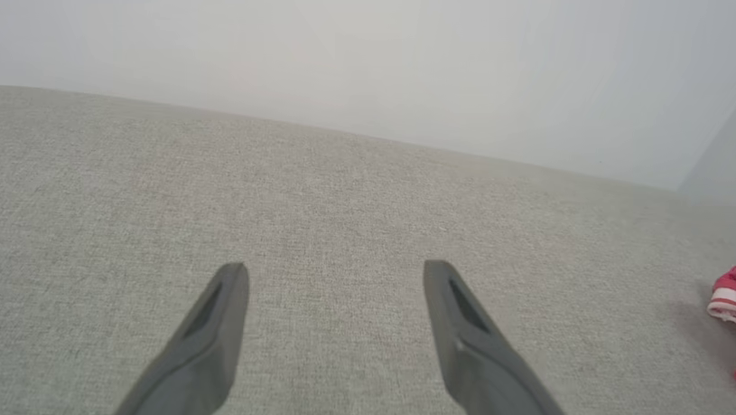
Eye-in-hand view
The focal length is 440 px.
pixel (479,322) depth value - 8.5 cm
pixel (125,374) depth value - 17.2 cm
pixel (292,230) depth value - 27.1 cm
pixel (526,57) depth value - 61.2 cm
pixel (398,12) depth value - 56.4 cm
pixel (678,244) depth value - 37.5 cm
